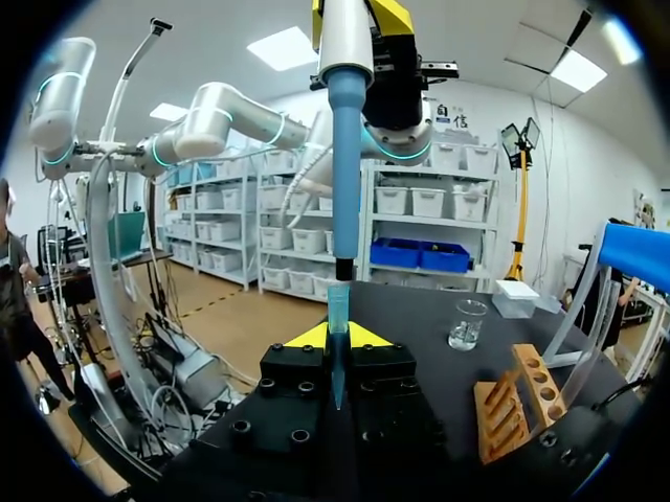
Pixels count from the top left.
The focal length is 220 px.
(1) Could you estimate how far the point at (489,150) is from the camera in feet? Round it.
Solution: Approximately 5ft.
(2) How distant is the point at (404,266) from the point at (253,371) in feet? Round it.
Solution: Approximately 5ft.
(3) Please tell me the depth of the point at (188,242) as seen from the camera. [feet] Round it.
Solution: Approximately 10ft.
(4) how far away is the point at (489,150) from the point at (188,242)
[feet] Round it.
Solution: Approximately 14ft.
